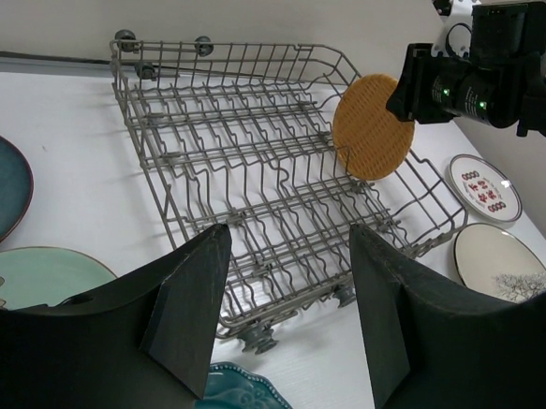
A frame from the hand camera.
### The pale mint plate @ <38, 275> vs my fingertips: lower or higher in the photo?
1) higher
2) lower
2

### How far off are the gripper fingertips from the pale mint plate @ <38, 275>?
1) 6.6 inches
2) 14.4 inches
2

